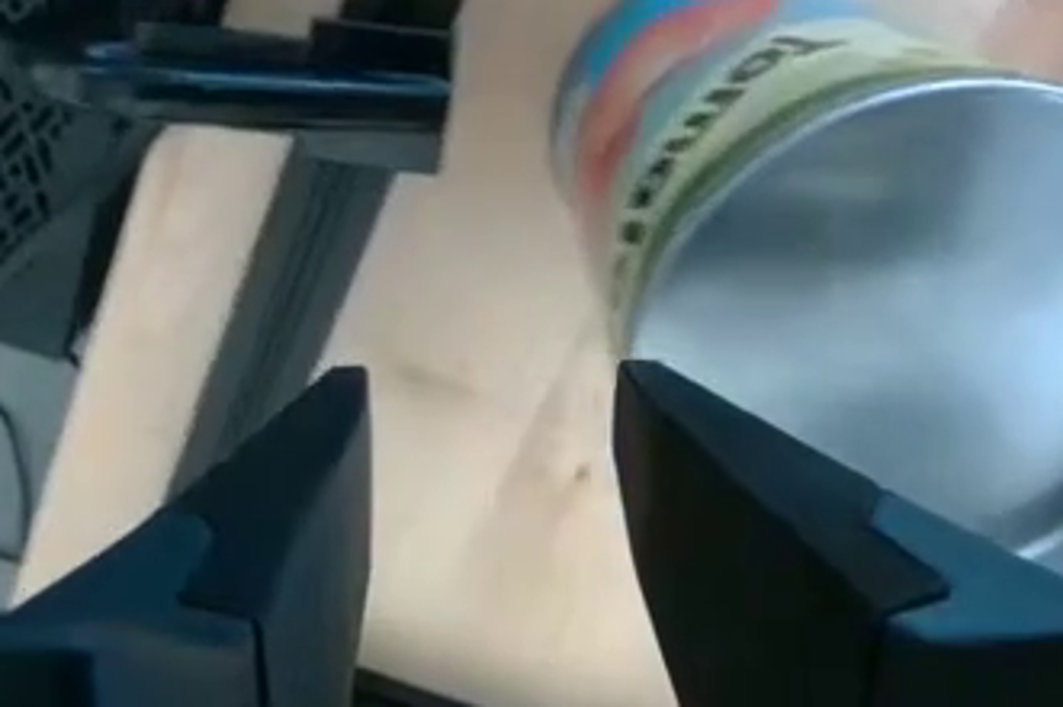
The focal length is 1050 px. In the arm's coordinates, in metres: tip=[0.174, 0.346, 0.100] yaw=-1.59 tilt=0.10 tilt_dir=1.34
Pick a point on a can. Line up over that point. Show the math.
Can: at (900, 268)
Where the gripper would land: (500, 156)
Gap right in the picture ≈ 0.043 m
Gap up in the picture ≈ 0.015 m (as if seen from straight overhead; perspective puts the point's pixel below the landing spot)
Picture right, in the arm's axes = (cos(yaw), sin(yaw)) = (cos(-1.59), sin(-1.59)) = (-0.019, -1.000)
Picture up, in the arm's axes = (-sin(yaw), cos(yaw)) = (1.000, -0.019)
Move = gap right × picture right + gap up × picture up = 0.043 × (-0.019, -1.000) + 0.015 × (1.000, -0.019) = (0.014, -0.043) m
New position = tip + move = (0.174, 0.346) + (0.014, -0.043) = (0.188, 0.303) m
Distance to move = √(0.014² + (-0.043)²) = 0.045 m
Lined up before the move (within 0.02 m)? 0.045 ≥ 0.02, so no
